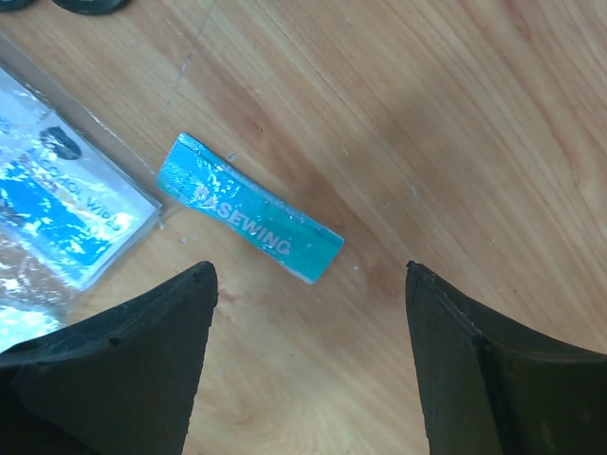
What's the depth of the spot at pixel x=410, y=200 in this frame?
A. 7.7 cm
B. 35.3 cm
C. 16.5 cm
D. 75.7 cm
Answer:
C
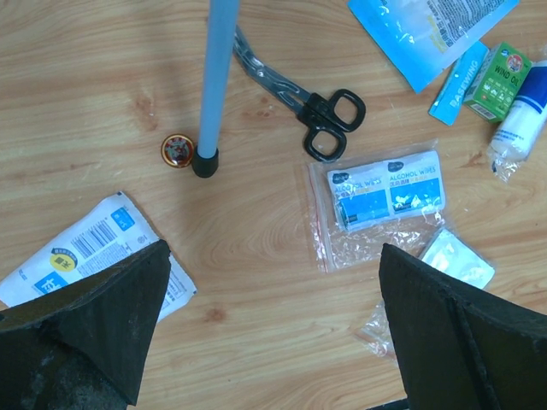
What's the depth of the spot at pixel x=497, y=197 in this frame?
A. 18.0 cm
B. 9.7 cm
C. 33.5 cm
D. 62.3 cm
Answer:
C
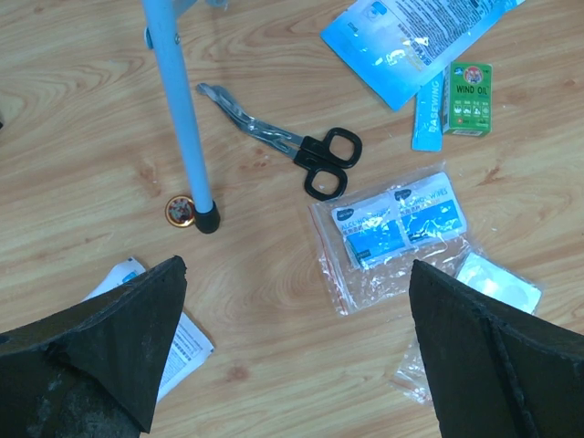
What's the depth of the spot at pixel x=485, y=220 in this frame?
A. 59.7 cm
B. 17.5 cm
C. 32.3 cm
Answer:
C
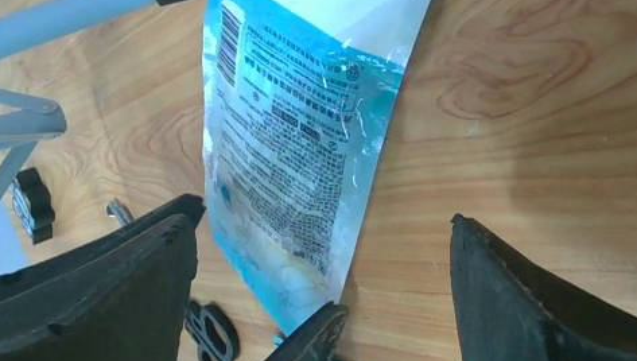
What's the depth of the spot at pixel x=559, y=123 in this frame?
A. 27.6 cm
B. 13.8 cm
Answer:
B
